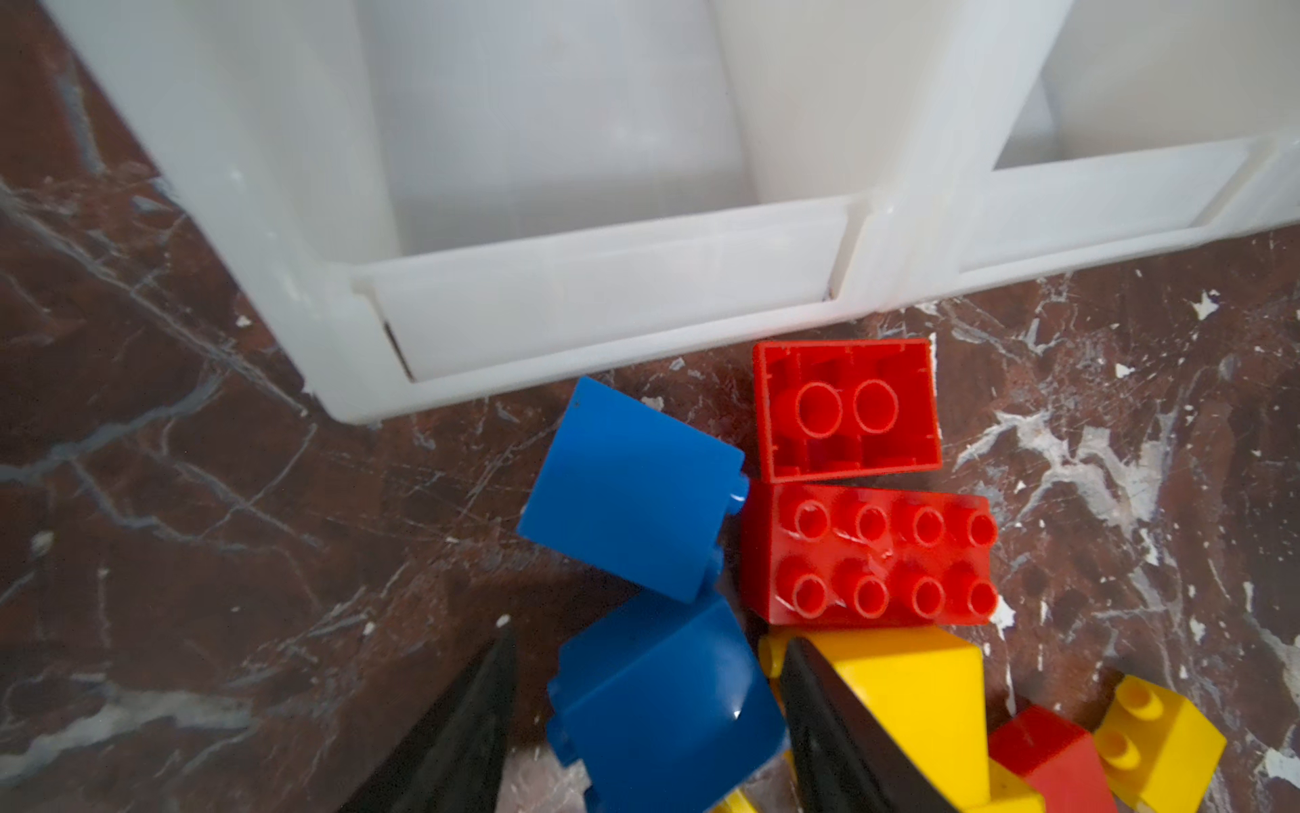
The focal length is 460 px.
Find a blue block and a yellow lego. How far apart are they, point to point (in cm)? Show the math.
Blue block: pixel (638, 486), depth ~ 9.4 cm
Yellow lego: pixel (1158, 743), depth ~ 13.5 cm
Offset in the image plane ~ 17.1 cm
Depth offset = 13.5 - 9.4 = 4.1 cm
Total distance = sqrt(offset in the image plane**2 + depth offset**2) = sqrt(17.1**2 + 4.1**2) = 17.6 cm
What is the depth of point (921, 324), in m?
0.148
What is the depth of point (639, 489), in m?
0.093
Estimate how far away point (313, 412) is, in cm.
11.1
